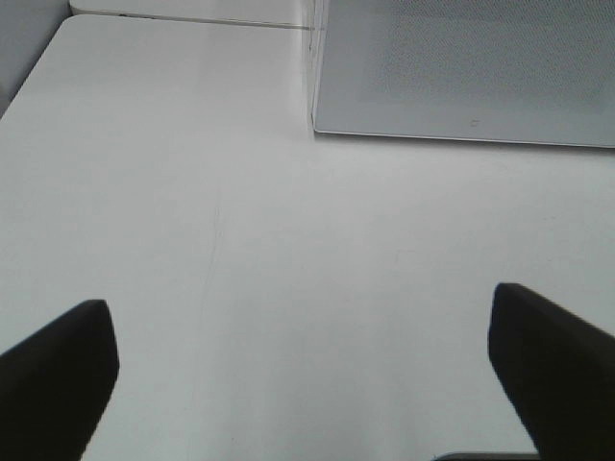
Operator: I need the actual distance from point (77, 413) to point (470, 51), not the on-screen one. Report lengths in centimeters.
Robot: Approximately 46.0 centimeters.
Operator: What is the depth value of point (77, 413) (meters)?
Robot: Approximately 0.102 meters.
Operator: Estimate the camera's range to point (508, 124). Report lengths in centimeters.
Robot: Close to 52.8 centimeters.
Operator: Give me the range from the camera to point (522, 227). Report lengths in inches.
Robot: The camera is 18.9 inches from point (522, 227).
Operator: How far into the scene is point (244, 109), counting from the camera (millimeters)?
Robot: I'd estimate 571 millimeters.
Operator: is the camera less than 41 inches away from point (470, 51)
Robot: Yes.
